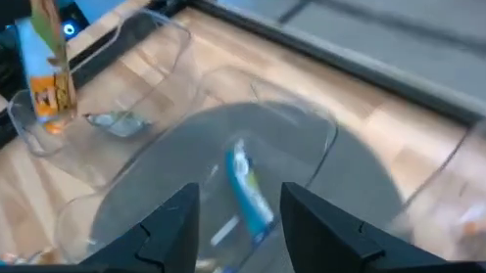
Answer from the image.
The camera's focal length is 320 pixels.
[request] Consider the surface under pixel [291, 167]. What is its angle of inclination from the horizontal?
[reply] 0°.
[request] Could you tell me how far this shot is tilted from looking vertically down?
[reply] 38°.
